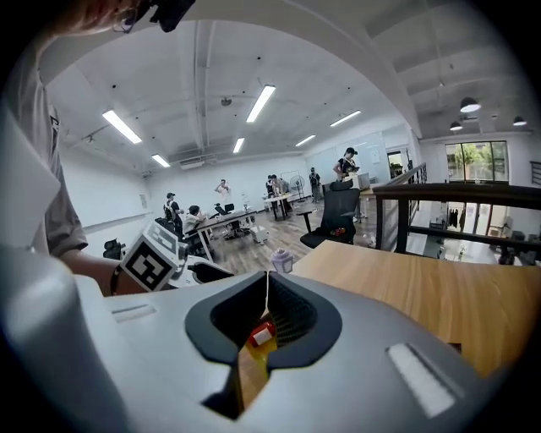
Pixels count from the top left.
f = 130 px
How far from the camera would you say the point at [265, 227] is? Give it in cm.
Approximately 390.3 centimetres.

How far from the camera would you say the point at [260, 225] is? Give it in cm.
Approximately 419.6 centimetres.

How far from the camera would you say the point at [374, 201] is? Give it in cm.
Approximately 347.7 centimetres.

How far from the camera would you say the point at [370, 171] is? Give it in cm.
Approximately 418.6 centimetres.

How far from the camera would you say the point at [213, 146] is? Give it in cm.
Approximately 487.5 centimetres.

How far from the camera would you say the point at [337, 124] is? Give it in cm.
Approximately 453.7 centimetres.

